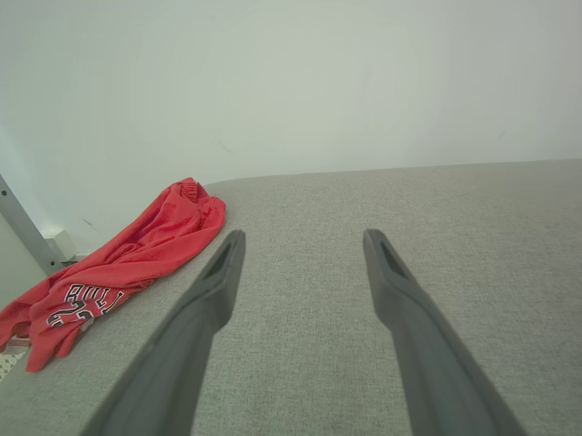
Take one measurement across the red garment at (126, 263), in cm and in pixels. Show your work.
Physical size ≈ 24.5 cm
Edges: (29, 335), (216, 198)
Size in the image = √((216 - 29)² + (335 - 198)²) = 232 px
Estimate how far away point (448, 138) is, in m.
0.610
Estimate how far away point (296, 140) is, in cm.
65.0
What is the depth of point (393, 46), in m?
0.541
